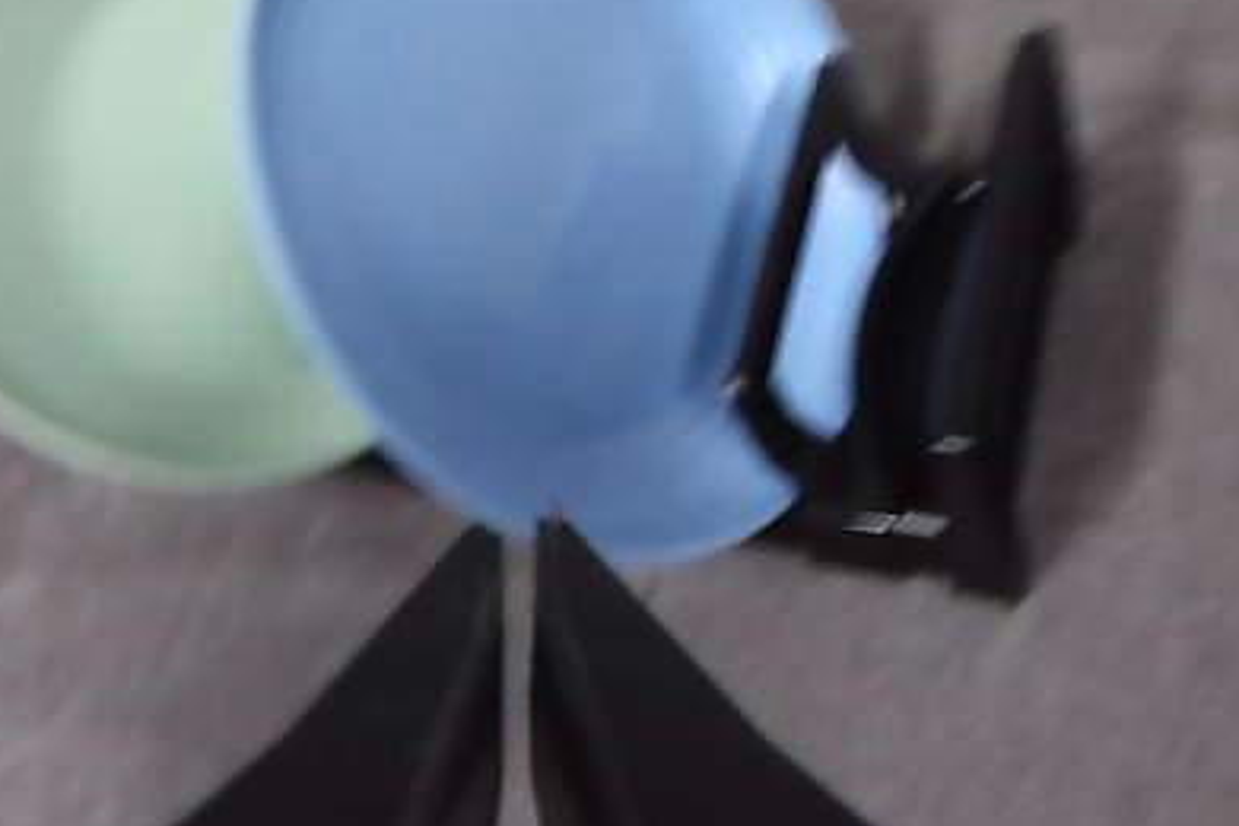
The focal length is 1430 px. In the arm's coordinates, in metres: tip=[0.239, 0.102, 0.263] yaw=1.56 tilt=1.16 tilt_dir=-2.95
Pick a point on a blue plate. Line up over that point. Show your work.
Blue plate: pixel (535, 157)
Spot straight below the gripper: below the image
Offset right in the image ≈ -0.058 m
Offset up in the image ≈ 0.205 m
Image right, in the arm's axes = (cos(yaw), sin(yaw)) = (cos(1.56), sin(1.56)) = (0.011, 1.000)
Image up, in the arm's axes = (-sin(yaw), cos(yaw)) = (-1.000, 0.011)
Move = offset right · image right + offset up · image up = -0.058 · (0.011, 1.000) + 0.205 · (-1.000, 0.011) = (-0.206, -0.056) m
Goal = tip + move = (0.239, 0.102) + (-0.206, -0.056) = (0.033, 0.046) m
Distance to move = √((-0.206)² + (-0.056)²) = 0.213 m
Lined up before the move (within 0.02 m)? 0.213 ≥ 0.02, so no
